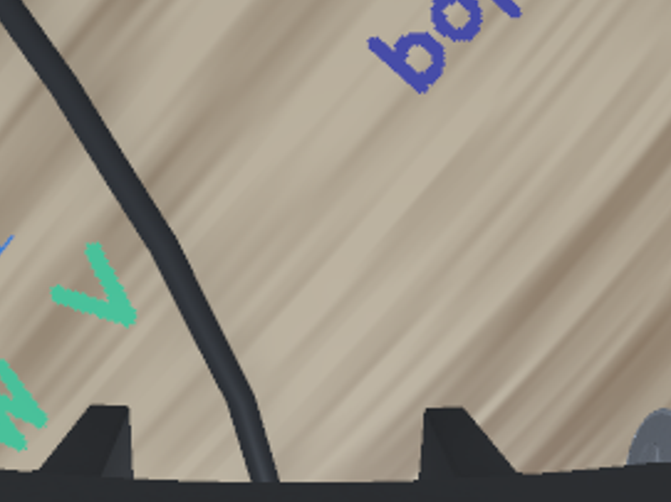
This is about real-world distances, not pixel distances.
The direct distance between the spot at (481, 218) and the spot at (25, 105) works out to 0.07 meters.
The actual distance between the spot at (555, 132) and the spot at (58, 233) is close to 0.08 meters.
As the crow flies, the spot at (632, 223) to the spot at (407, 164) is 0.04 meters.
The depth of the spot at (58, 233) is 0.11 meters.
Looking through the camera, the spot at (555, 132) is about 0.12 meters away.
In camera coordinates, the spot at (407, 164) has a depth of 0.12 meters.
